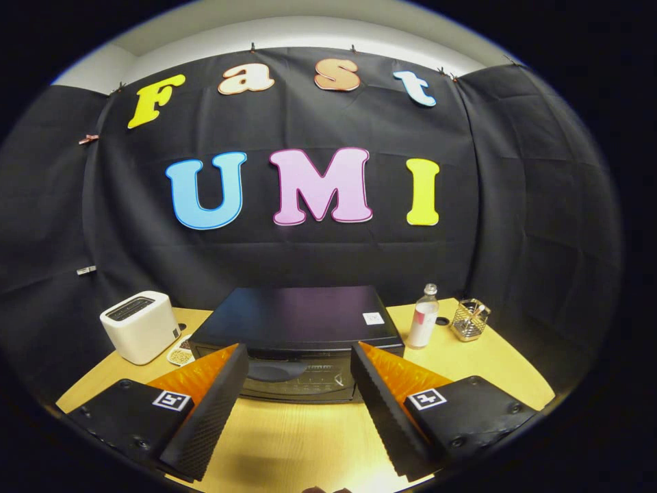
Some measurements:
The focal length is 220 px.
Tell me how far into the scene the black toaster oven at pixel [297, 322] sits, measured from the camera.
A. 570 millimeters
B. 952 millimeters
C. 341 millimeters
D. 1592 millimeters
C
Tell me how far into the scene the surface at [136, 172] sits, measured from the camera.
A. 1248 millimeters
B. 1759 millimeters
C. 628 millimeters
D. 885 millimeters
C
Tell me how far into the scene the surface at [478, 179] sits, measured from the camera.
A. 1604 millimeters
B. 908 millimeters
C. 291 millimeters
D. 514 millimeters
B
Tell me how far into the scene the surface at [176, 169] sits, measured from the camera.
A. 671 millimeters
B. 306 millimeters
A
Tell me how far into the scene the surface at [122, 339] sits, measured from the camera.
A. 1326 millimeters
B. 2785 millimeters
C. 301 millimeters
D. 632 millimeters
C
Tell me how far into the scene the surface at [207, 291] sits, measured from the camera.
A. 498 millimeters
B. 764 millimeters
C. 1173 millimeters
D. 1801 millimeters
B
